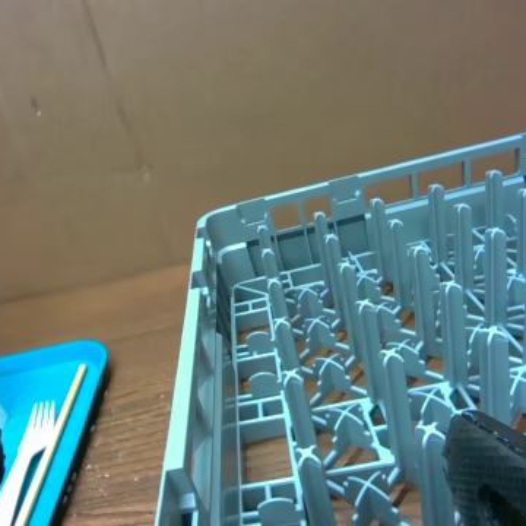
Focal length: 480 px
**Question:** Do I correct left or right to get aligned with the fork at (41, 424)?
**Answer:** Confirmed: left.

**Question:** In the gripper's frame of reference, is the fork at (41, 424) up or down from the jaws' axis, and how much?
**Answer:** Go 22.8 cm down.

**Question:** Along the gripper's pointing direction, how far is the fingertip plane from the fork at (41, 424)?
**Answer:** Approximately 24.1 cm.

